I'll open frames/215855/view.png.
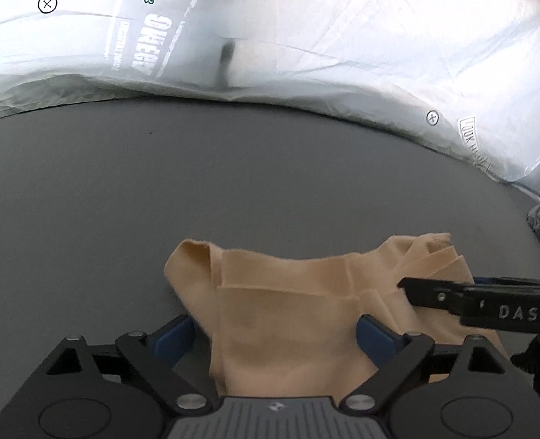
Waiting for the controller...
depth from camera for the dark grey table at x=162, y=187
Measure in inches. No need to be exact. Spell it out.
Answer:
eight inches
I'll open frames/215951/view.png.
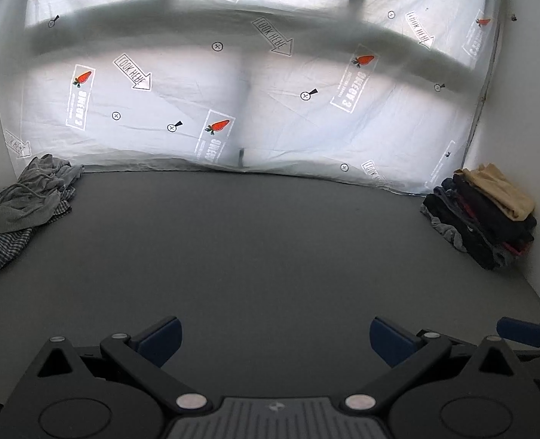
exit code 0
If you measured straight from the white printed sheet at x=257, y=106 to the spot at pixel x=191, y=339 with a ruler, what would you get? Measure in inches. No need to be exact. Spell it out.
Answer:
twenty-six inches
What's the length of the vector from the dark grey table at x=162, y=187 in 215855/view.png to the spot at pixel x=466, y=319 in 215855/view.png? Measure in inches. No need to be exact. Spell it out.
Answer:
nine inches
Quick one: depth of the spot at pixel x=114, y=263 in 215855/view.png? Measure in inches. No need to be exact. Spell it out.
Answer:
six inches
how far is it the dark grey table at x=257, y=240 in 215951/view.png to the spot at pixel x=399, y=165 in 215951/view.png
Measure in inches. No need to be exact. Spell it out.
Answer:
twenty-six inches
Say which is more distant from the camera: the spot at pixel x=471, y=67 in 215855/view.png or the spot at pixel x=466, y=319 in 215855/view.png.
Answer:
the spot at pixel x=471, y=67 in 215855/view.png
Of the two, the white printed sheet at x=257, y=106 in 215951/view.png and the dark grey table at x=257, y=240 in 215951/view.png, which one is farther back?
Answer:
the white printed sheet
